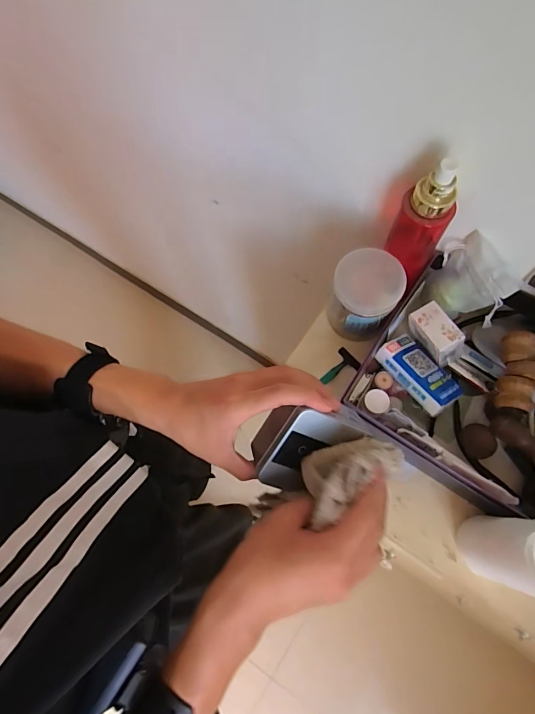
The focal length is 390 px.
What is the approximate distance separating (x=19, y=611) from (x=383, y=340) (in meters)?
0.438

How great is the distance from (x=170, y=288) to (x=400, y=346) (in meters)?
1.240

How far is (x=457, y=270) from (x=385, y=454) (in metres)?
0.290

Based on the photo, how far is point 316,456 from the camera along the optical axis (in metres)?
0.330

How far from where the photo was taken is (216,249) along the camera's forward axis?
4.269 feet

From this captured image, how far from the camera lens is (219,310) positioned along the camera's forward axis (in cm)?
158.7

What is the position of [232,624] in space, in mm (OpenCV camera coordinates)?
(-25, 188, 274)

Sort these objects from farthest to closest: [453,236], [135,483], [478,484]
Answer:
[453,236] → [478,484] → [135,483]

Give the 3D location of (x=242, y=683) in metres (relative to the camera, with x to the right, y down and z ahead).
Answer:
(-0.075, 0.976, 1.163)

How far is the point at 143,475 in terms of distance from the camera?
1.226 ft

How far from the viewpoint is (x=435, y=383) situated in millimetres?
468

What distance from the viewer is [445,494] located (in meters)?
0.475

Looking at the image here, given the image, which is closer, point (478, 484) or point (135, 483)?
point (135, 483)

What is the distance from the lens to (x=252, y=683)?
3.863ft

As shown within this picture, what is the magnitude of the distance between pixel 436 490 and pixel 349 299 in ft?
0.838

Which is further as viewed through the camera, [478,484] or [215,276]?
[215,276]

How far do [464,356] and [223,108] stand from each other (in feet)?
1.815

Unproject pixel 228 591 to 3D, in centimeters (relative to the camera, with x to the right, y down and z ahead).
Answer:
(-2.8, 16.6, 27.6)

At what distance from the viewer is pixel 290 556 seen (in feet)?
0.905

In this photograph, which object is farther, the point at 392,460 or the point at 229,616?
the point at 392,460

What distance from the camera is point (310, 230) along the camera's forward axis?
703mm

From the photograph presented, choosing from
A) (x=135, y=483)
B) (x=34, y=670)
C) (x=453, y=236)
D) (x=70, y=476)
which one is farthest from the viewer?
(x=453, y=236)

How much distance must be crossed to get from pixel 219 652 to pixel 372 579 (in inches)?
53.60
